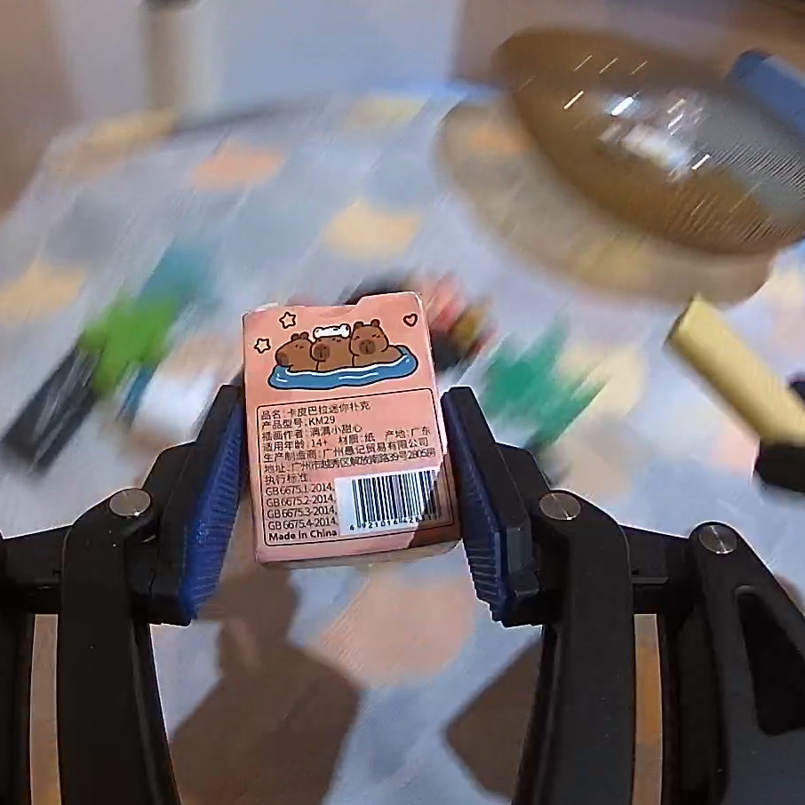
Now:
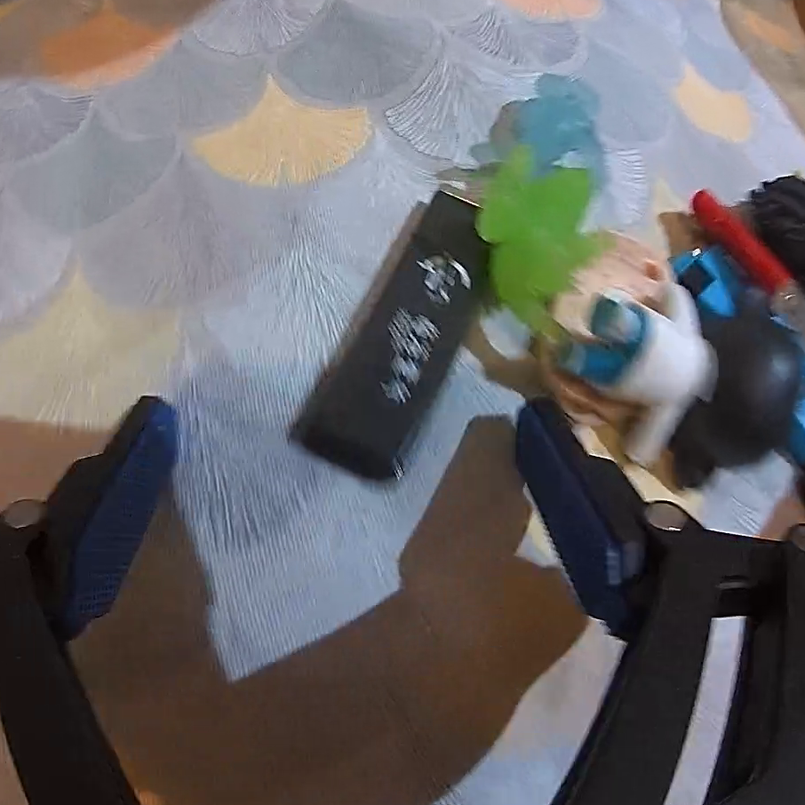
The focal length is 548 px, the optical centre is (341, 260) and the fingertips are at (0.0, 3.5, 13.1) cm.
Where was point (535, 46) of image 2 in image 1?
[205, 210]
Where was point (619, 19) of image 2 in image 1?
[295, 175]
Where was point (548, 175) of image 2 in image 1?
[142, 305]
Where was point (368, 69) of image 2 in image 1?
[89, 244]
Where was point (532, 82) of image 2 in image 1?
[186, 240]
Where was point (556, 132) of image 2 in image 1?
[177, 275]
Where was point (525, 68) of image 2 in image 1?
[187, 229]
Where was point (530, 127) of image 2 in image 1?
[155, 275]
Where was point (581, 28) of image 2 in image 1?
[250, 189]
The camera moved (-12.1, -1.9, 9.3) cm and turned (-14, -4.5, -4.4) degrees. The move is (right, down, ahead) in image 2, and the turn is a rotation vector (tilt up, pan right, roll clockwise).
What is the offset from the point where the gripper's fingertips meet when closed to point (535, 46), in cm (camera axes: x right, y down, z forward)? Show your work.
Match in image 1: (205, 210)
Lens distortion: too large to triangulate
Estimated depth ≈ 18.7 cm
Right of the camera ≈ 7.4 cm
Down from the camera ≈ -8.1 cm
From the fingertips = (right, down, depth) - fingertips = (7.4, -8.1, 18.7) - (0.0, 3.5, 13.1) = (7.4, -11.6, 5.6) cm
Would the fingertips close on that exact spot? no
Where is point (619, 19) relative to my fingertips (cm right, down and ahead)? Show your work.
Match in image 1: (295, 175)
Lens distortion: too large to triangulate
Estimated depth ≈ 20.7 cm
Right of the camera ≈ 12.6 cm
Down from the camera ≈ -10.9 cm
From the fingertips = (right, down, depth) - fingertips = (12.6, -10.9, 20.7) - (0.0, 3.5, 13.1) = (12.6, -14.4, 7.6) cm
Would the fingertips close on that exact spot? no
